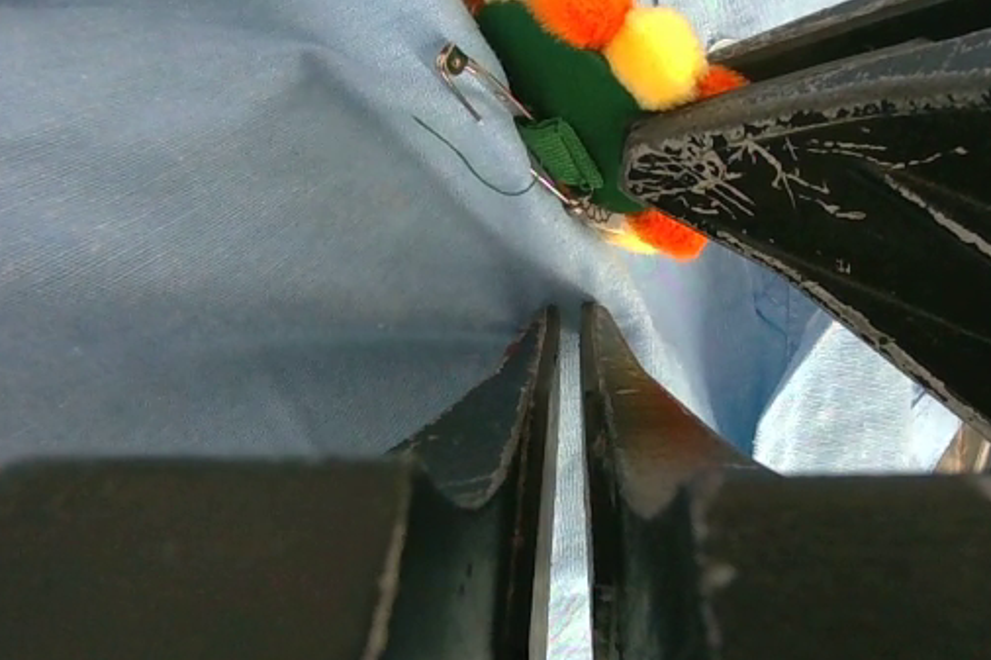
Where is the garment at (216, 149) relative to the brooch in the image, left or right? left
The garment at (216, 149) stays where it is. Does the brooch need to move up or down in the image to get there? down
